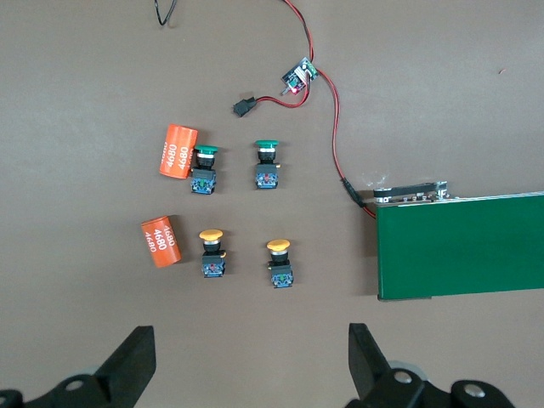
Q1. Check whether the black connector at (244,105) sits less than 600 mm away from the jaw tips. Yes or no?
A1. yes

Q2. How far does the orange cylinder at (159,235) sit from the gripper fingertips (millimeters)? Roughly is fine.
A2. 420 mm

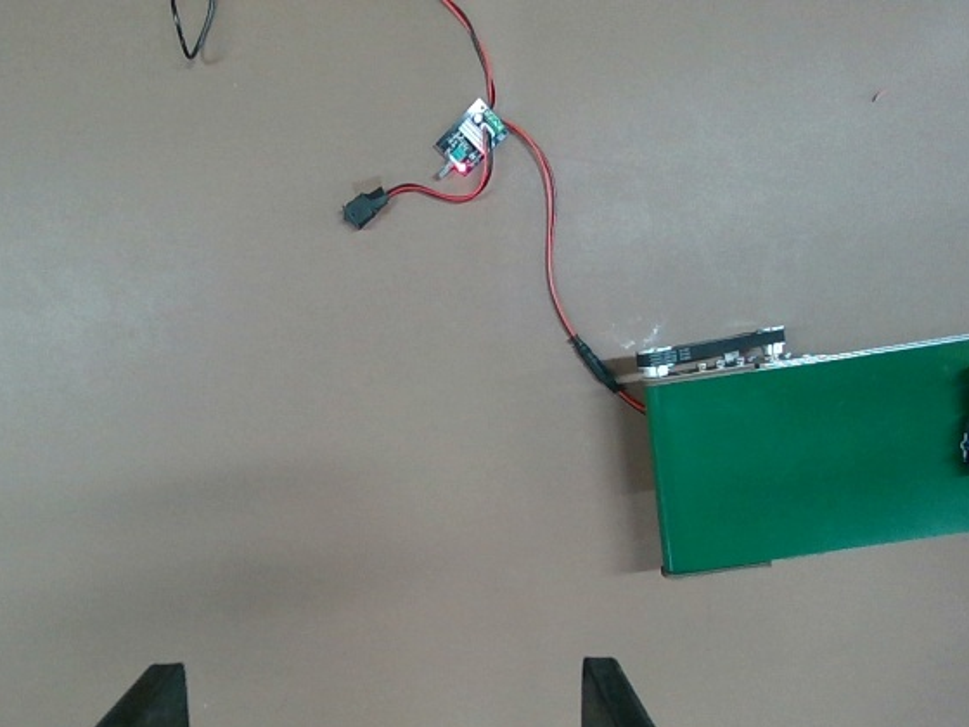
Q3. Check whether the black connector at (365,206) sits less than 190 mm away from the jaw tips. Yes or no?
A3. no

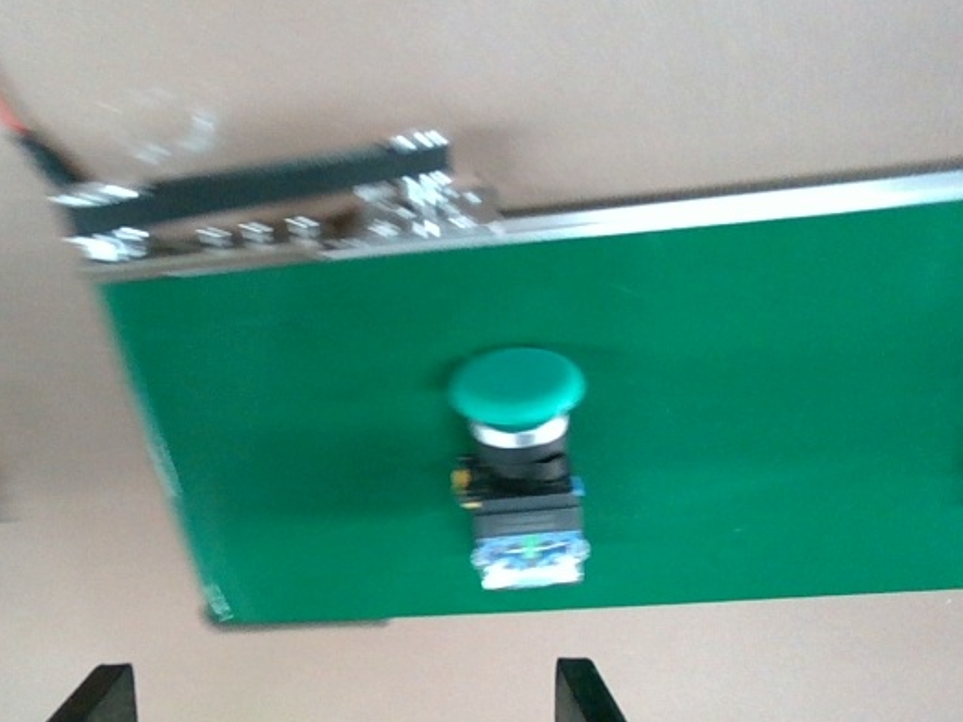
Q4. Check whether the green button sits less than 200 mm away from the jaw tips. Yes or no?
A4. yes

